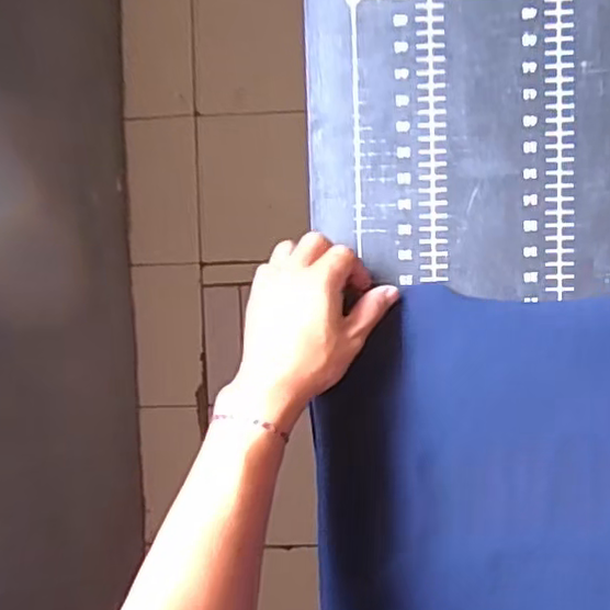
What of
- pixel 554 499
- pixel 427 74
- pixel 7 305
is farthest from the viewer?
pixel 7 305

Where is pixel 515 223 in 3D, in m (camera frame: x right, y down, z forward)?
(0.168, -0.064, 0.515)

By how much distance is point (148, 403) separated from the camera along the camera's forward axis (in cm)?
161.1

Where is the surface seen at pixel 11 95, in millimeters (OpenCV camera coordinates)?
(-504, -360, 1448)

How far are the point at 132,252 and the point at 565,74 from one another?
129.0 cm

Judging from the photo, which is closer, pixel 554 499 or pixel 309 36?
pixel 554 499

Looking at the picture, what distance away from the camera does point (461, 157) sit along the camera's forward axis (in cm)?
53.3

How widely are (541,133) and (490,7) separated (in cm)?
10.6

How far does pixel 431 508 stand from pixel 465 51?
36.4 centimetres

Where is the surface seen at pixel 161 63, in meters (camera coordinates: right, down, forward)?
(-0.282, -0.510, 1.670)

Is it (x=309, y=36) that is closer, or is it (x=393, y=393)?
(x=393, y=393)

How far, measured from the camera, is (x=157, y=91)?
1.664 m

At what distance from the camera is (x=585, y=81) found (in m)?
0.509

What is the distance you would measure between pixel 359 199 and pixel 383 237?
41 mm

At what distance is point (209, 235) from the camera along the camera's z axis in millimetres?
1637

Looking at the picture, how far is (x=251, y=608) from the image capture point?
1.349 feet

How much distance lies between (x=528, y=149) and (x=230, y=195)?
1182 millimetres

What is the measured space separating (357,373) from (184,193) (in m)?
1.181

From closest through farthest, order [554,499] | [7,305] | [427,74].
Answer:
[554,499] < [427,74] < [7,305]

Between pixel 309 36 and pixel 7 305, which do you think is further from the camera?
pixel 7 305

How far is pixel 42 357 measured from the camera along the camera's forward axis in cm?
146.4

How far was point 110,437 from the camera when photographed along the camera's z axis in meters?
1.625

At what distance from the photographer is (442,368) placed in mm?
513
